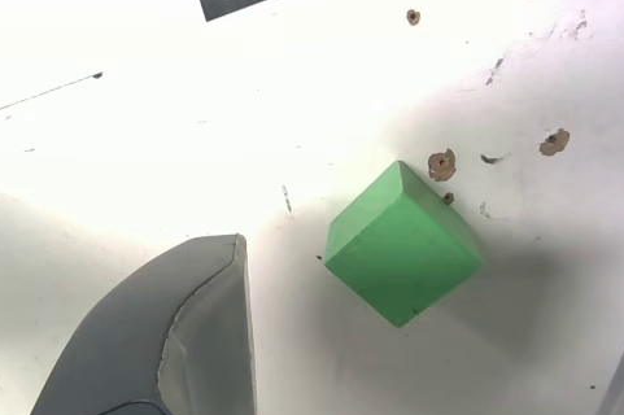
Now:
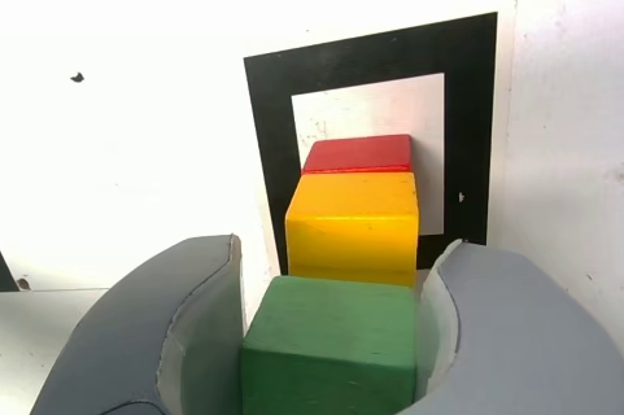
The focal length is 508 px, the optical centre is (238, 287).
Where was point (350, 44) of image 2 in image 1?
out of view
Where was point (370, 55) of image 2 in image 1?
out of view
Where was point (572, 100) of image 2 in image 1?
out of view
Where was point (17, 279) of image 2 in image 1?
out of view
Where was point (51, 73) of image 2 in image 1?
out of view
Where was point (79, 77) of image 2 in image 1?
out of view
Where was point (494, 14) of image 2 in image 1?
out of view
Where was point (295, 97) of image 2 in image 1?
out of view
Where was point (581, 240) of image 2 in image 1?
out of view
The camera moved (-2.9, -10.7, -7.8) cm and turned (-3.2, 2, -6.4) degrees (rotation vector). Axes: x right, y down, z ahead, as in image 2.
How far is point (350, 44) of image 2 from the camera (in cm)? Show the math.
Match in image 1: out of view, so can't triangulate
Depth by eye ≈ 20.1 cm
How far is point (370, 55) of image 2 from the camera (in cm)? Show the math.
Match in image 1: out of view, so can't triangulate
Depth by eye ≈ 20.1 cm
